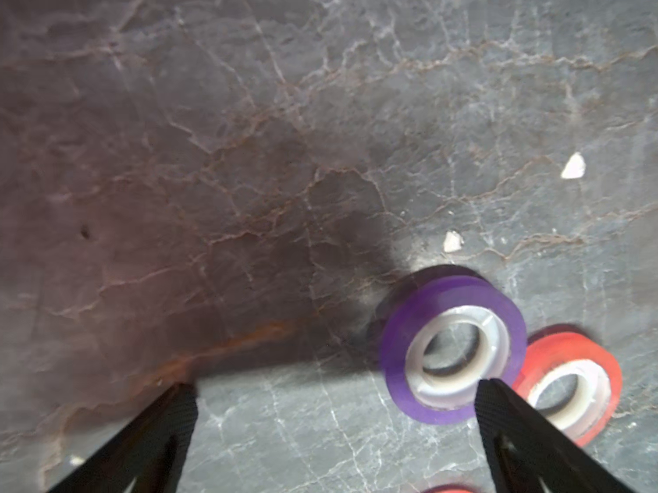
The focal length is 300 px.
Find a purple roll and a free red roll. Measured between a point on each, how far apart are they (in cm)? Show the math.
Purple roll: pixel (455, 294), depth ≈ 9.9 cm
Free red roll: pixel (563, 353), depth ≈ 11.4 cm
Gap across the image ≈ 5.4 cm
Depth gap = 11.4 − 9.9 = 1.5 cm
Straight-line distance = √(gap across the image² + depth gap²) = √(5.4² + 1.5²) = 5.6 cm
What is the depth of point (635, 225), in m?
0.11
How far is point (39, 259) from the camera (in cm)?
8.2
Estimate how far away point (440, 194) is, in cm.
9.6
